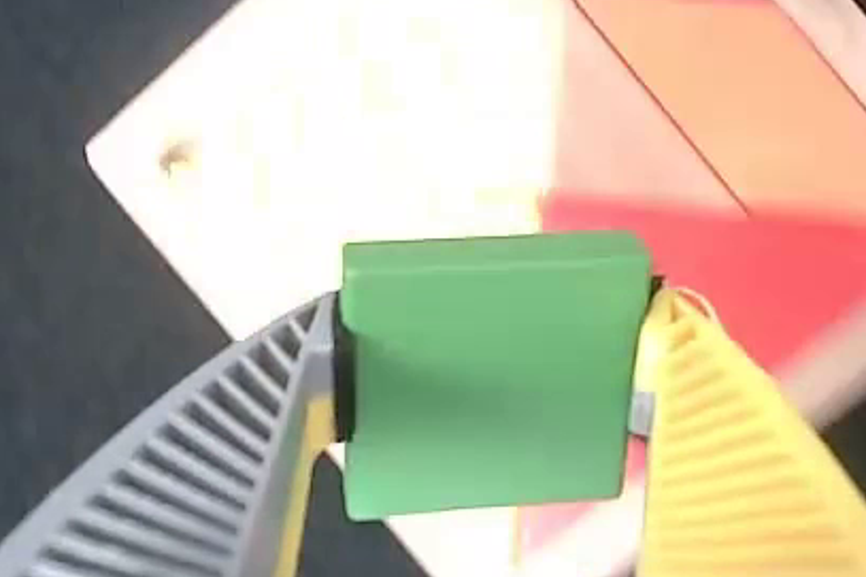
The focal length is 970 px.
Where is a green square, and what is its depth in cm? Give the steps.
Pixel: (494, 341)
Endpoints: (357, 381), (631, 368)
Apparent size = √((631 - 357)² + (381 - 368)²) = 274 px
Physical size ≈ 3.5 cm
Depth = focal length · physical size / apparent size = 970 · 3.5 / 274 = 12.4 cm
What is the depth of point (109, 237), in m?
0.186
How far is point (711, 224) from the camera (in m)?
0.166
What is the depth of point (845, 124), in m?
0.161
